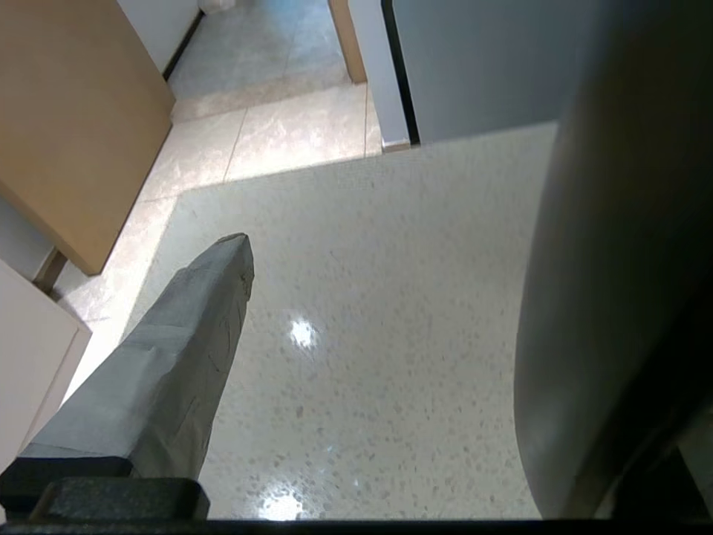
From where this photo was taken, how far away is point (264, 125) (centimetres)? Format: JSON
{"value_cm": 237.9}
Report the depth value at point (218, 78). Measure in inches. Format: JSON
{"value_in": 113.3}
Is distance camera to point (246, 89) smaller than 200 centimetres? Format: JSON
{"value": false}
